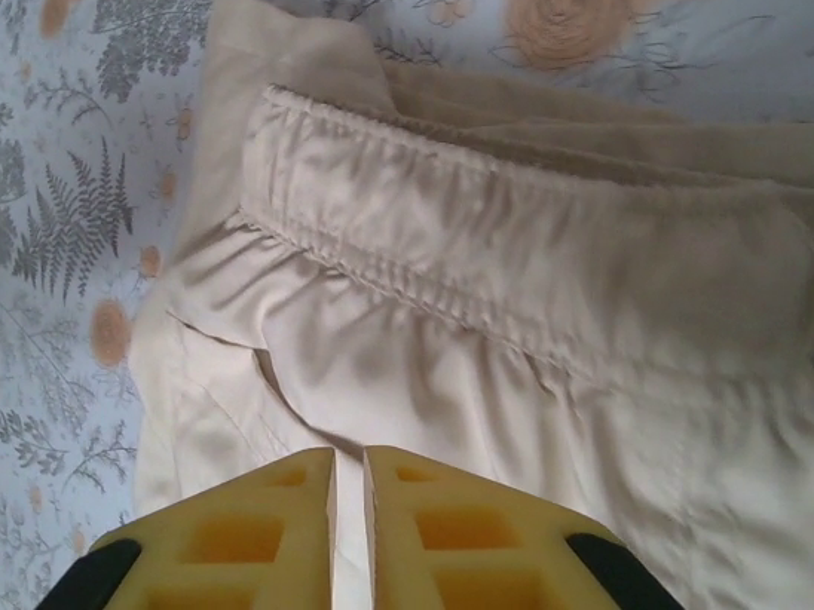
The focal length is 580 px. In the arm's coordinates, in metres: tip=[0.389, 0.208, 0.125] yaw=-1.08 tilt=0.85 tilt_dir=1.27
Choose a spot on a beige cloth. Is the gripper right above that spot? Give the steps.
Beige cloth: pixel (541, 291)
Where the gripper would land: (490, 427)
Offset right in the picture ≈ 0.012 m
Offset up in the picture ≈ 0.031 m
Picture right, in the arm's axes = (cos(yaw), sin(yaw)) = (cos(-1.08), sin(-1.08)) = (0.471, -0.882)
Picture up, in the arm's axes = (-sin(yaw), cos(yaw)) = (0.882, 0.471)
Move = offset right × picture right + offset up × picture up = 0.012 × (0.471, -0.882) + 0.031 × (0.882, 0.471) = (0.033, 0.004) m
Target = tip + move = (0.389, 0.208) + (0.033, 0.004) = (0.422, 0.212) m
Distance to move = √(0.033² + 0.004²) = 0.033 m
Lined up (within 0.02 m)? 0.033 ≥ 0.02, so no
